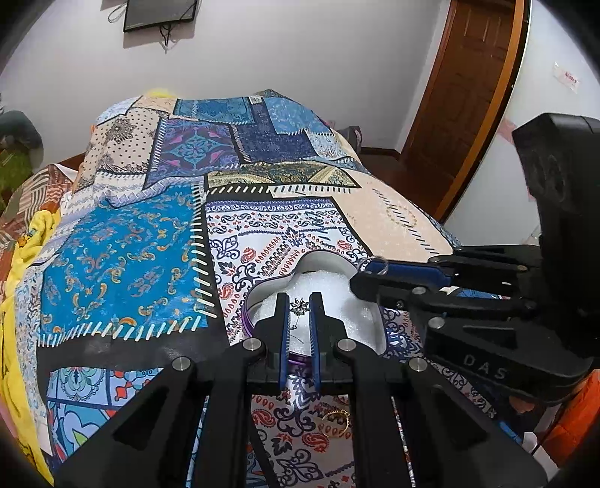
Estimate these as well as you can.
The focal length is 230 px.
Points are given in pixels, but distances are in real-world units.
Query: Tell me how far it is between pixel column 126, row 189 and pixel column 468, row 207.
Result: Approx. 1.383 m
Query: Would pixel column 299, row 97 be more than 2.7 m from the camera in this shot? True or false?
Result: False
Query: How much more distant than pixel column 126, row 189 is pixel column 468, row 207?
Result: Approx. 0.653 m
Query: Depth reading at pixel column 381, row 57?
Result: Approx. 1.263 m
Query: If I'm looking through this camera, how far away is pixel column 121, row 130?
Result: Approx. 0.373 m
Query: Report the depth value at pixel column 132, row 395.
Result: Approx. 0.096 m
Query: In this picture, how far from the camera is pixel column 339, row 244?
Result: Approx. 0.256 m
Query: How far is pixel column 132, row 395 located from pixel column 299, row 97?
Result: Approx. 1.664 m
